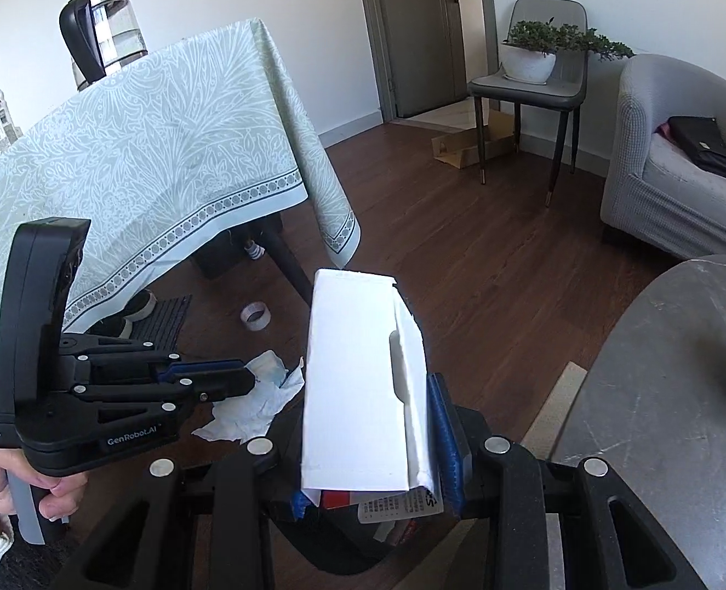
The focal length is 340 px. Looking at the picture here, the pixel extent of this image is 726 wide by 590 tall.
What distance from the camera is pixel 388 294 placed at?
0.377ft

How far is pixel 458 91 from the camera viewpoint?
226.7 cm

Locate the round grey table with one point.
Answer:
(679, 391)

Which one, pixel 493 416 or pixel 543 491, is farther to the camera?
pixel 493 416

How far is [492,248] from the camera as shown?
99.4cm

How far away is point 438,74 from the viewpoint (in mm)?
2077

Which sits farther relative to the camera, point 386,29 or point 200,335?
point 386,29

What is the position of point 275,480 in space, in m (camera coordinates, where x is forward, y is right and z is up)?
(0.071, -0.022, -0.045)

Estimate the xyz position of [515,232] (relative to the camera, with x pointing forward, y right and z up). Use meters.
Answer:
(1.027, 0.505, 0.208)

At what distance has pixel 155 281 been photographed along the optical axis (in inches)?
48.40

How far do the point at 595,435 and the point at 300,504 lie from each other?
12.5cm

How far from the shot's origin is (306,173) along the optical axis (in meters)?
0.48

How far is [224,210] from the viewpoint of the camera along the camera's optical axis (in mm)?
444

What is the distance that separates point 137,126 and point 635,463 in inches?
20.69

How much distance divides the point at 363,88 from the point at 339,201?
180.1 centimetres

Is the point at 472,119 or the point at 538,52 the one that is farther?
the point at 472,119

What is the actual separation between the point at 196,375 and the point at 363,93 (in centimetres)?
218.5

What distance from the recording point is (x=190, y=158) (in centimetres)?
37.6

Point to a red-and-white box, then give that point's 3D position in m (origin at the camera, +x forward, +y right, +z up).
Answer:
(356, 380), at (0.090, -0.002, -0.023)
